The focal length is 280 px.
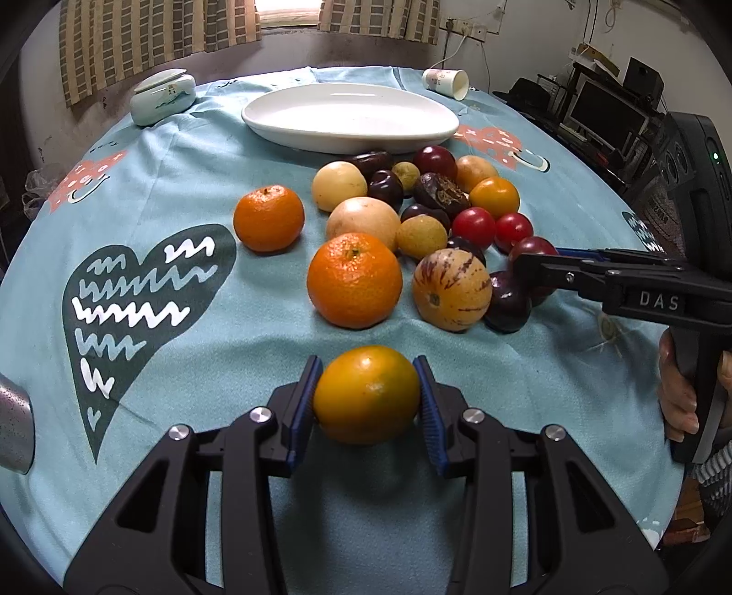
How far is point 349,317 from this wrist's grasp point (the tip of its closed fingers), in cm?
2.4

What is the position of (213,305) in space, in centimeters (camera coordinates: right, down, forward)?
(-8.3, 0.8, 13.8)

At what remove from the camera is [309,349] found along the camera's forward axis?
0.128 m

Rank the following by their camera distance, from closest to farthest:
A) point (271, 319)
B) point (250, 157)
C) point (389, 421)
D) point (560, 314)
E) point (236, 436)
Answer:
1. point (236, 436)
2. point (389, 421)
3. point (271, 319)
4. point (560, 314)
5. point (250, 157)

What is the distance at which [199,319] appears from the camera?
131mm

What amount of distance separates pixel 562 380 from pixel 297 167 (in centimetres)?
25.9

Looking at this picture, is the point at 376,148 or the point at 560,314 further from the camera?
the point at 376,148

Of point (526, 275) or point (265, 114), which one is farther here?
point (265, 114)

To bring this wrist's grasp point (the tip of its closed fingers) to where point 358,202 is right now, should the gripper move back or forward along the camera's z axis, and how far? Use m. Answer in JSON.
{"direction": "forward", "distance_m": 0.031}

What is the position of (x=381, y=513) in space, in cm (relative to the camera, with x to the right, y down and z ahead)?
(0.6, 9.0, 8.7)

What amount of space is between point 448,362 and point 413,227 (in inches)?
2.92

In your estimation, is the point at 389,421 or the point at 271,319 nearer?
the point at 389,421

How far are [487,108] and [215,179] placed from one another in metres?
0.521

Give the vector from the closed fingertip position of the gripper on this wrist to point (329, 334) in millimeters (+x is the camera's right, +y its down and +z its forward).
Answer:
(-17, -13, 2)

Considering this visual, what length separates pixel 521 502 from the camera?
88mm

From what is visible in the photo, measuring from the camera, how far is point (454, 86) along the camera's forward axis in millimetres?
451

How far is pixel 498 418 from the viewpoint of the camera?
0.114m

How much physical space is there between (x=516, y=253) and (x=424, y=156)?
4.48 inches

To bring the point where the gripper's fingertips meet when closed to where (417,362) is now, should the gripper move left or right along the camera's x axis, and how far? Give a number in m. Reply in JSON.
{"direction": "right", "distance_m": 0.022}

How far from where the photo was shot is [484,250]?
6.91 inches

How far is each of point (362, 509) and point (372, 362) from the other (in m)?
0.063

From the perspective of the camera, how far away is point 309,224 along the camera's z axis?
0.613 ft

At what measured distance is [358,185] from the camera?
180mm

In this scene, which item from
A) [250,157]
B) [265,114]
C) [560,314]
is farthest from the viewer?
[265,114]

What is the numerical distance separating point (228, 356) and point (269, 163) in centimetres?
18.7

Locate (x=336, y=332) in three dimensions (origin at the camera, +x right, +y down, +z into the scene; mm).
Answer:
(-14, 20, 134)

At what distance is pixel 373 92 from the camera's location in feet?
1.166
